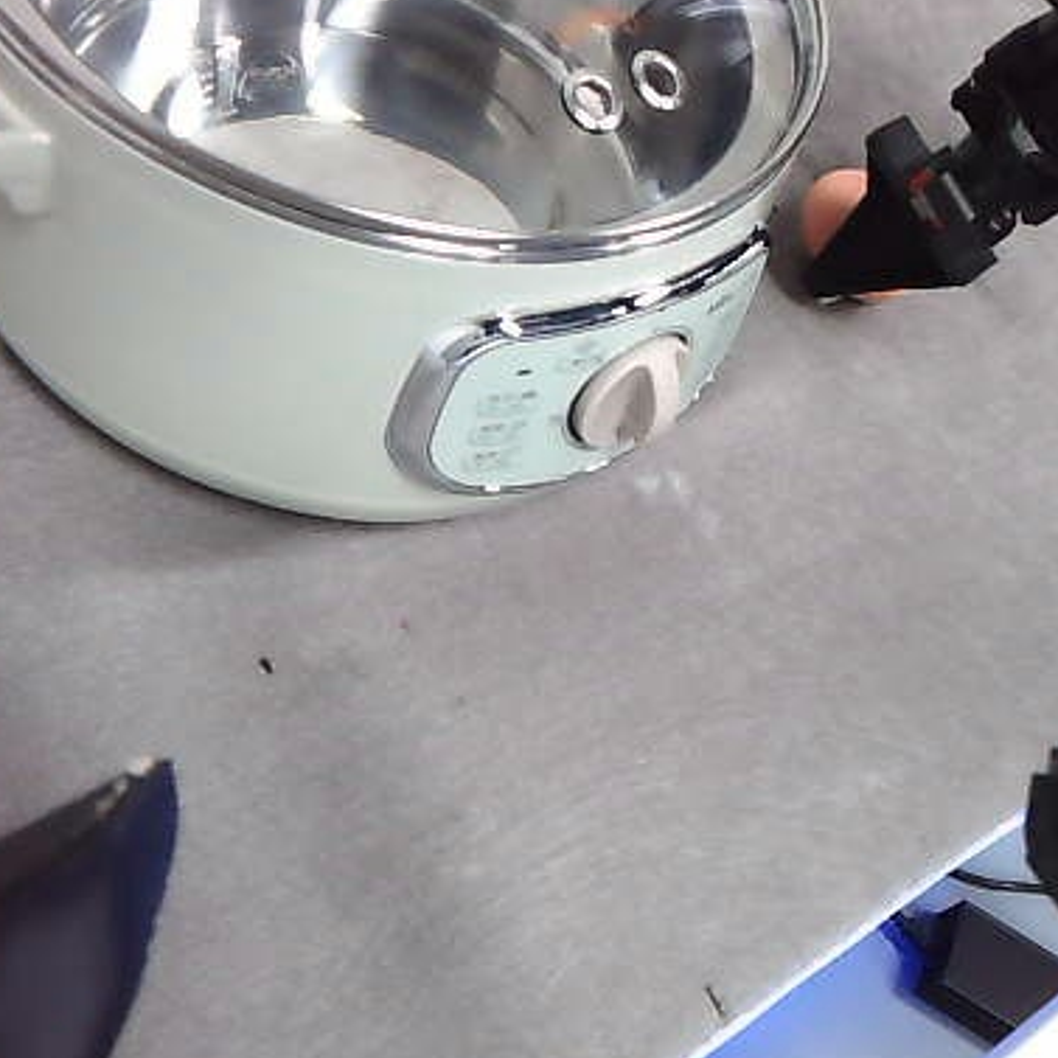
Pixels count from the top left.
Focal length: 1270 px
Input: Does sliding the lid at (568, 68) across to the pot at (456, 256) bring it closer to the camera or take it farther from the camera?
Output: Closer.
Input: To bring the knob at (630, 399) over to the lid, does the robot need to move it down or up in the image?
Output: Up.
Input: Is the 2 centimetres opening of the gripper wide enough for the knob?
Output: No.
